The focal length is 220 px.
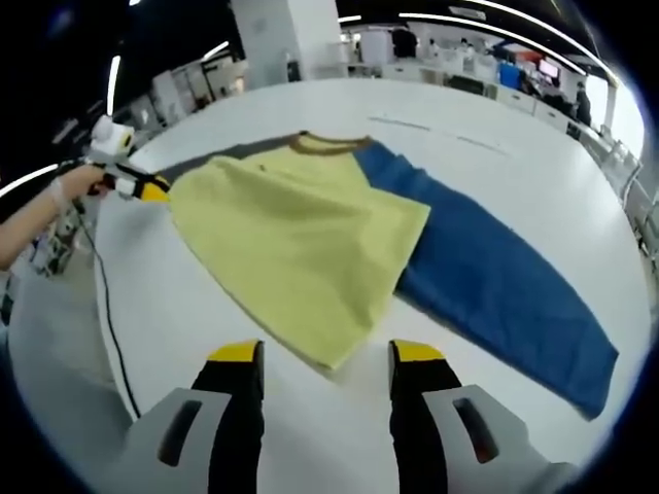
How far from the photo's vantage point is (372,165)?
0.250m

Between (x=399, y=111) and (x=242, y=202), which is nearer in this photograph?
(x=242, y=202)

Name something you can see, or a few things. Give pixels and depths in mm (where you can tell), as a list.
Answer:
- soft blue sleeve [494,278]: 134 mm
- smooth white table [577,196]

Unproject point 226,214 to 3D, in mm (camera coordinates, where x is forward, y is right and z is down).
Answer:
(239, -119, -39)

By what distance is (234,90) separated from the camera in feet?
13.200

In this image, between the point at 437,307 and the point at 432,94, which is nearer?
the point at 437,307

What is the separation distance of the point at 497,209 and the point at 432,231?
0.313ft

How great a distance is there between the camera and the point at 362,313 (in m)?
0.137

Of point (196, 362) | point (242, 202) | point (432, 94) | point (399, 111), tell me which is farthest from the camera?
point (432, 94)

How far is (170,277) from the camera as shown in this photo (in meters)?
0.191

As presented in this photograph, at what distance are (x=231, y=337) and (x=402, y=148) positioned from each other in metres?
0.308

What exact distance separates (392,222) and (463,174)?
0.505 feet

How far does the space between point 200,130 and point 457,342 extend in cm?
94.2

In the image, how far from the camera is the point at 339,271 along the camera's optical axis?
0.525 ft

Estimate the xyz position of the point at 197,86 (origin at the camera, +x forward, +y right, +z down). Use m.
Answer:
(3.679, -3.274, -4.079)

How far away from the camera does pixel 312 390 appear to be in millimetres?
113

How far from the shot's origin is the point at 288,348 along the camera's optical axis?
5.22 inches

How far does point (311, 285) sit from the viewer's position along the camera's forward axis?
160 millimetres
